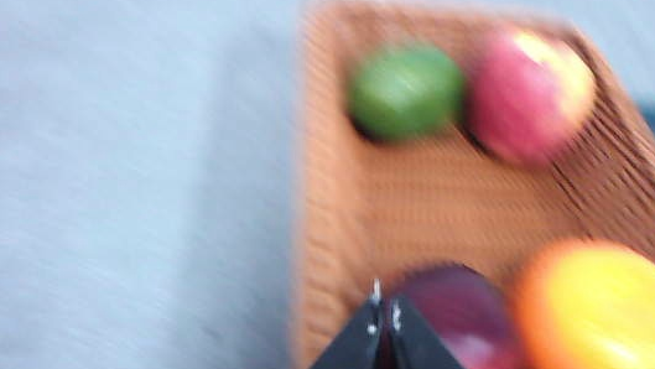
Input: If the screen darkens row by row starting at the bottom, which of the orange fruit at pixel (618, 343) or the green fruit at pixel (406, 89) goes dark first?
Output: the orange fruit
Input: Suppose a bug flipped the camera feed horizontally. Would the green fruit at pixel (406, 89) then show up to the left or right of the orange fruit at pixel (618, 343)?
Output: right
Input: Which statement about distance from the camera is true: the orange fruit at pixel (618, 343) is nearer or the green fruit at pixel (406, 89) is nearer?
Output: the orange fruit is nearer
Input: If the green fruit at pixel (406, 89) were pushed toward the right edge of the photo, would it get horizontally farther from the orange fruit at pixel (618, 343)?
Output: no
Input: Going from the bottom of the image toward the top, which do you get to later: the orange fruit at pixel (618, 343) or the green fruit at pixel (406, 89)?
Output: the green fruit
